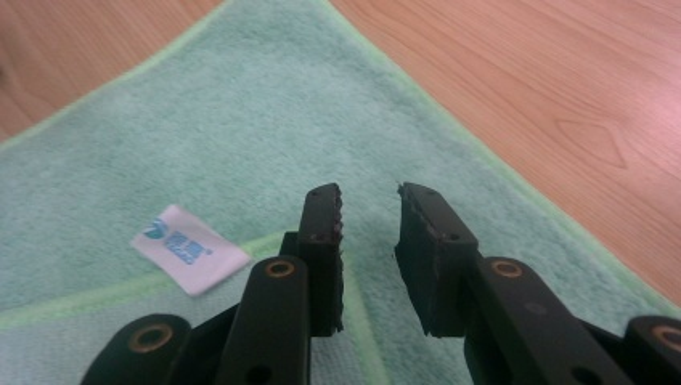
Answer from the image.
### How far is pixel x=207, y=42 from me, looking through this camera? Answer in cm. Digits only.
17.8

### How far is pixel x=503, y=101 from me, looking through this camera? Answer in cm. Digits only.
15.2

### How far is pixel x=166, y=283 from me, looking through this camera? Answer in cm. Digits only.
12.7

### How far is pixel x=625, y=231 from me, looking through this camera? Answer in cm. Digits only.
12.6

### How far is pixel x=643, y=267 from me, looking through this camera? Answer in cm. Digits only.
12.0

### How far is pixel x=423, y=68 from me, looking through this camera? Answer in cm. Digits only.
16.3

